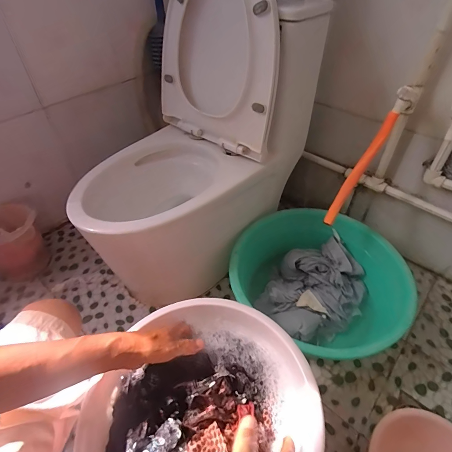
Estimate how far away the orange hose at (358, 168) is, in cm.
77.7
